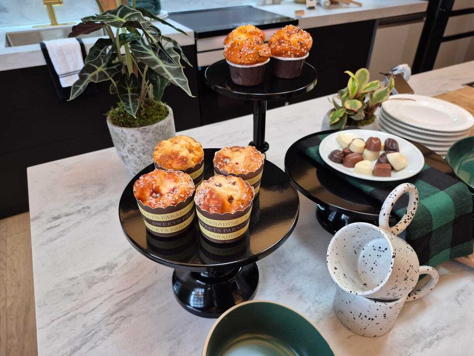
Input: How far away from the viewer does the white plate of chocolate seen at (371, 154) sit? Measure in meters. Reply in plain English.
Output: From where the picture was taken, the white plate of chocolate seen at (371, 154) is about 0.705 m away.
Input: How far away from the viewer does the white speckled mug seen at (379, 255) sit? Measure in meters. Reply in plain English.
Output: From where the picture was taken, the white speckled mug seen at (379, 255) is about 0.547 m away.
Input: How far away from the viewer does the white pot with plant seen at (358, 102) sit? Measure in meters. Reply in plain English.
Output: From where the picture was taken, the white pot with plant seen at (358, 102) is about 0.797 m away.
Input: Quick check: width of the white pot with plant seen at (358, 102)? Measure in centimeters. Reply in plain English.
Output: The real width of the white pot with plant seen at (358, 102) is roughly 16.2 cm.
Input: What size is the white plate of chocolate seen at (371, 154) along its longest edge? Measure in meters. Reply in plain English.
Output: End to end, the white plate of chocolate seen at (371, 154) spans about 0.167 m.
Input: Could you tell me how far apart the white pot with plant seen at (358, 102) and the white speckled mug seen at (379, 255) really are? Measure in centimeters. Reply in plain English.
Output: The real-world distance between the white pot with plant seen at (358, 102) and the white speckled mug seen at (379, 255) is approximately 34.3 cm.
